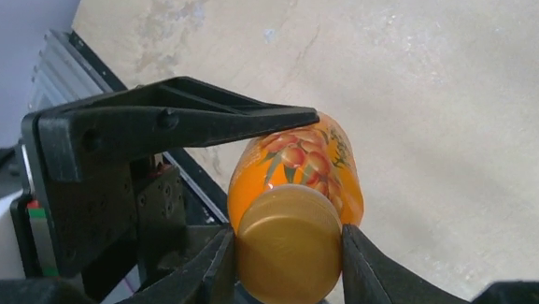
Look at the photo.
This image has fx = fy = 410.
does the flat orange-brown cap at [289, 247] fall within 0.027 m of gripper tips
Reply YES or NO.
YES
